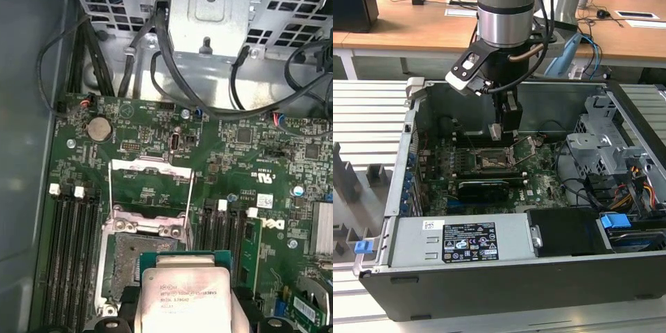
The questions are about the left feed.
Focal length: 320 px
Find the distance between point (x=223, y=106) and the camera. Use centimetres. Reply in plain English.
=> Approximately 28.9 centimetres.
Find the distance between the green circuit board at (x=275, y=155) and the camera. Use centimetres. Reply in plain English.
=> Approximately 26.9 centimetres.
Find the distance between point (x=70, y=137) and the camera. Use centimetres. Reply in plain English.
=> Approximately 27.8 centimetres.
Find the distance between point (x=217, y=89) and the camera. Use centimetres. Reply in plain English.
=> Approximately 29.1 centimetres.
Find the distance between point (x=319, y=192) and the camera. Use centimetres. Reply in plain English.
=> Approximately 26.8 centimetres.
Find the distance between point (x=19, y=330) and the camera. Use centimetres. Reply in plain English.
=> Approximately 26.0 centimetres.
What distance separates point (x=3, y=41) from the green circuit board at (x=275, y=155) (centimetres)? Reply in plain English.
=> Looks like 21.3 centimetres.
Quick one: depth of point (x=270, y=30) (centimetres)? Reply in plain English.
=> Roughly 26.2 centimetres from the viewpoint.
